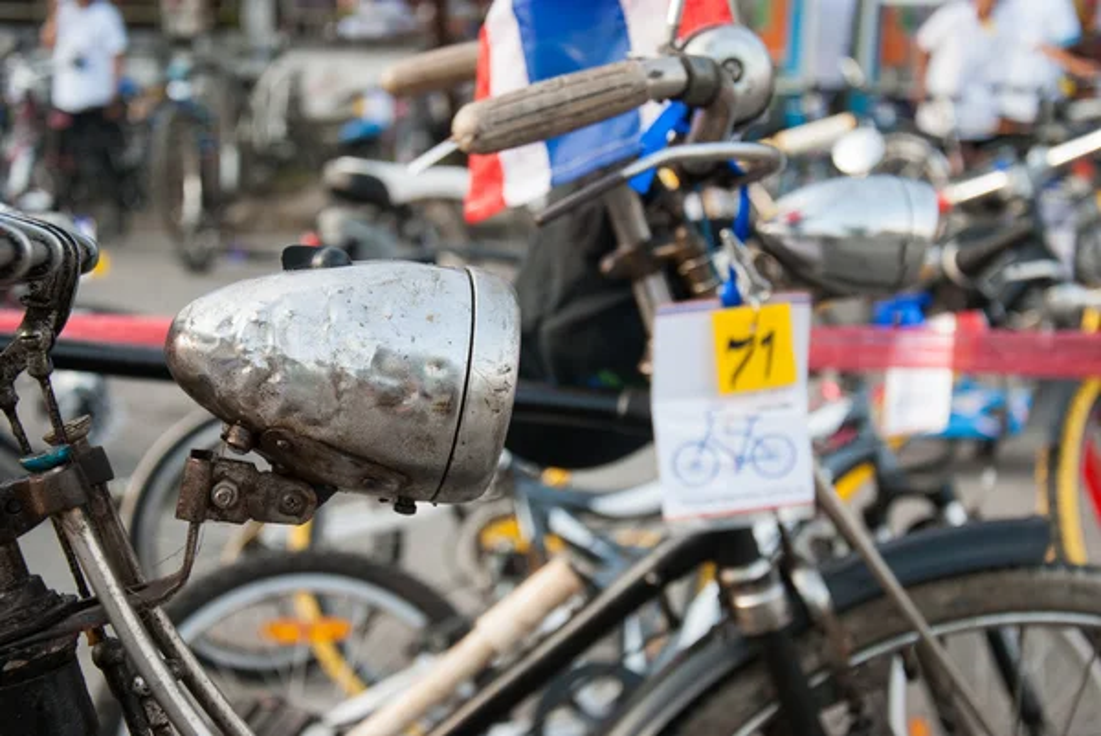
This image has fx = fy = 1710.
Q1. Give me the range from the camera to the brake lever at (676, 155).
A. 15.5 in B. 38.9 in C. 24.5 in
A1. B

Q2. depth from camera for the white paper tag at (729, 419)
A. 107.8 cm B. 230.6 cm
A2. A

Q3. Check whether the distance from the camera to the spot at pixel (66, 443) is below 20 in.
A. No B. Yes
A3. A

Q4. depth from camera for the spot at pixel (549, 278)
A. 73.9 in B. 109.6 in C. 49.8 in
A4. C

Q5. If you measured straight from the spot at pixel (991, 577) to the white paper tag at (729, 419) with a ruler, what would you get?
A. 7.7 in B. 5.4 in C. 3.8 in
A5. A

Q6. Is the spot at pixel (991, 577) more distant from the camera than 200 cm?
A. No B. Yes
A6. A

